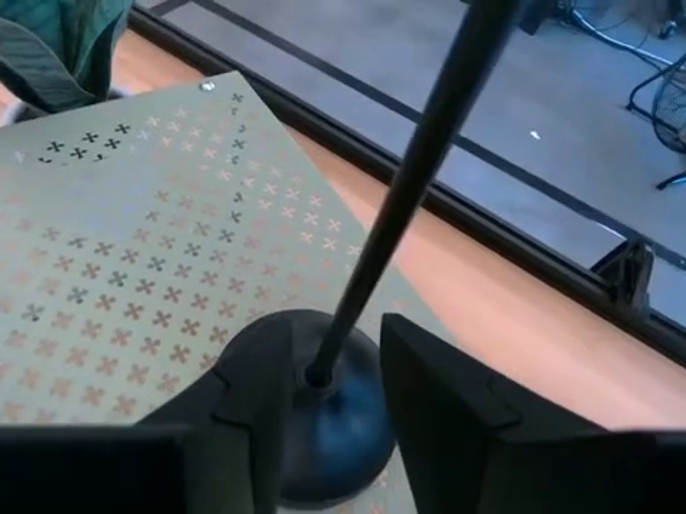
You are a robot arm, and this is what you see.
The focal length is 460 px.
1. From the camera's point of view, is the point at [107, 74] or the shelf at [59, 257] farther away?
the point at [107, 74]
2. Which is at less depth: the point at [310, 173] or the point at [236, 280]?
the point at [236, 280]
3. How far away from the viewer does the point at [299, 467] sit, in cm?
~13.4 centimeters
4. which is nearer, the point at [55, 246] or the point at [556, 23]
the point at [55, 246]
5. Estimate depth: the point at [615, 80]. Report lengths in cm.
~233.9 centimeters
